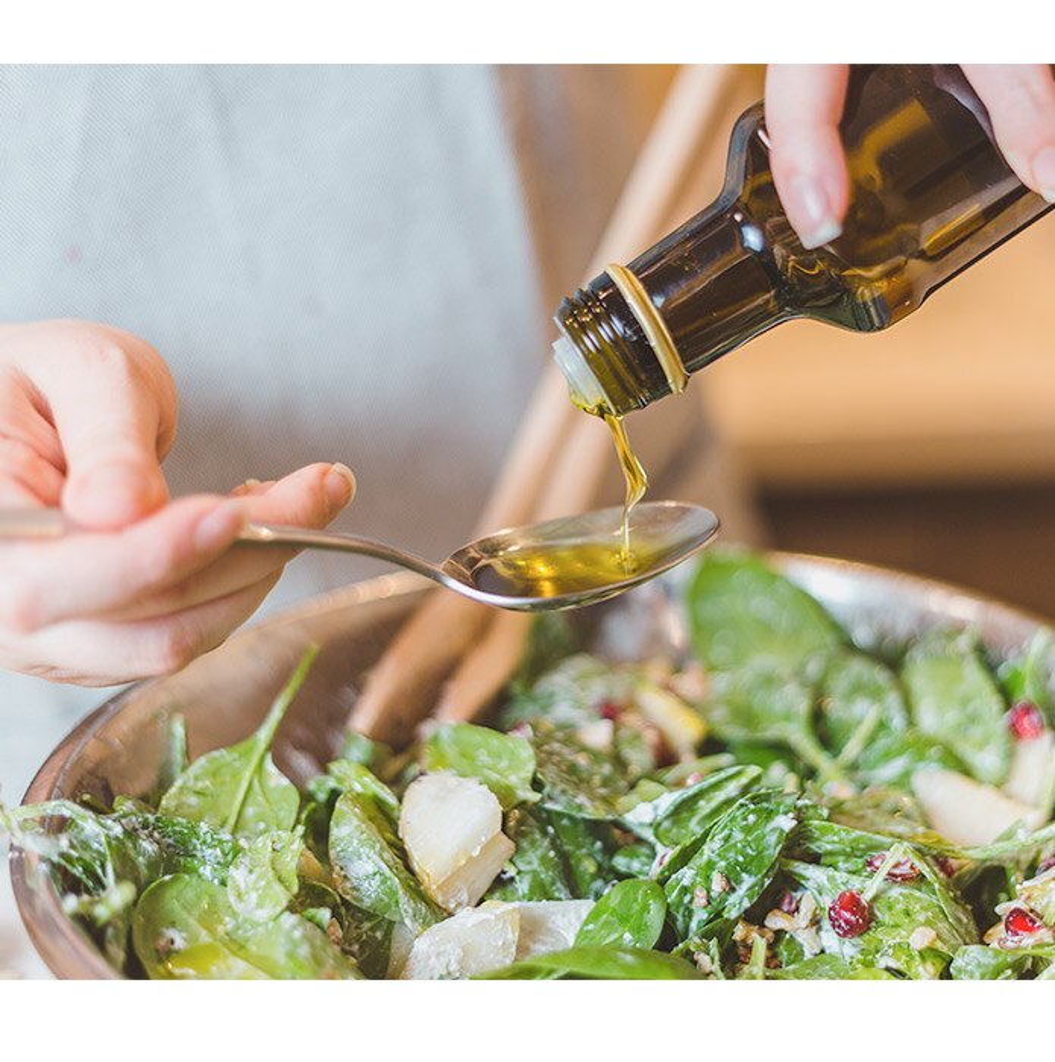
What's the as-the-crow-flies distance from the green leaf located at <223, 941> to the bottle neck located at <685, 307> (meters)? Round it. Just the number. 0.18
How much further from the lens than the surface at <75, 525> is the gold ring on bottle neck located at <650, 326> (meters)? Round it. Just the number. 0.06
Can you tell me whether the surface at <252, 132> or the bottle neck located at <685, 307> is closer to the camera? bottle neck located at <685, 307>
